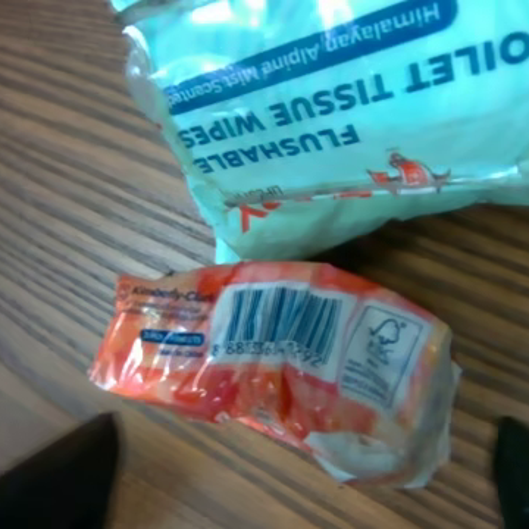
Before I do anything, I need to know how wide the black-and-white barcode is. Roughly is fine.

13 millimeters

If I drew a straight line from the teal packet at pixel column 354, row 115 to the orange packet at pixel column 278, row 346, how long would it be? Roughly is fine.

42 millimeters

